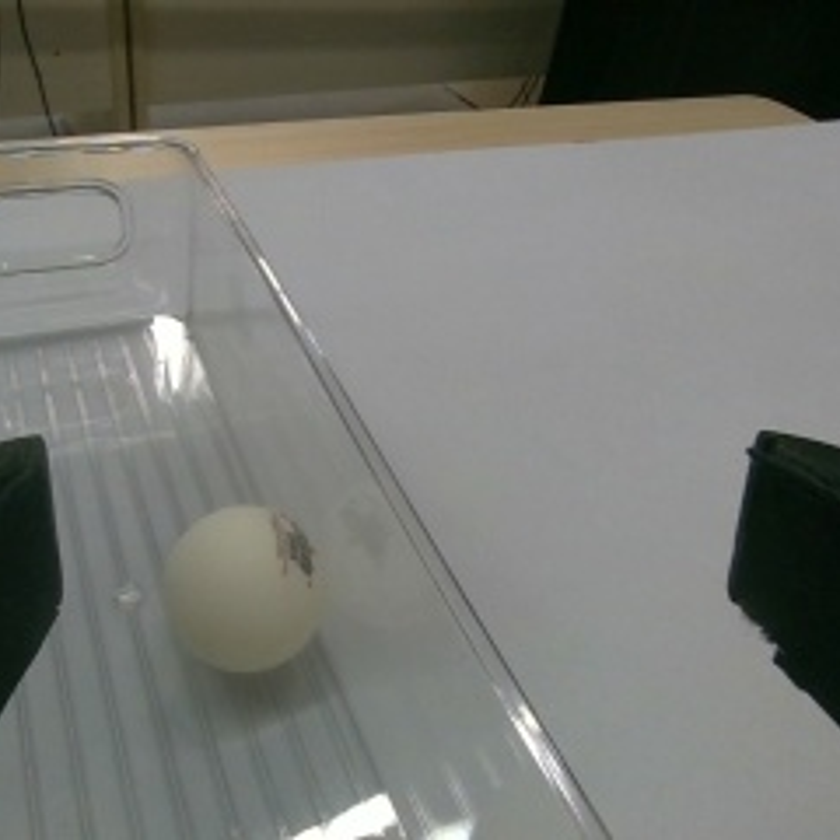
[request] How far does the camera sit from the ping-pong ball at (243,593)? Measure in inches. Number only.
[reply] 6.8
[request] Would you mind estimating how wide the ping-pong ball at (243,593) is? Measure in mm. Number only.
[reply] 36
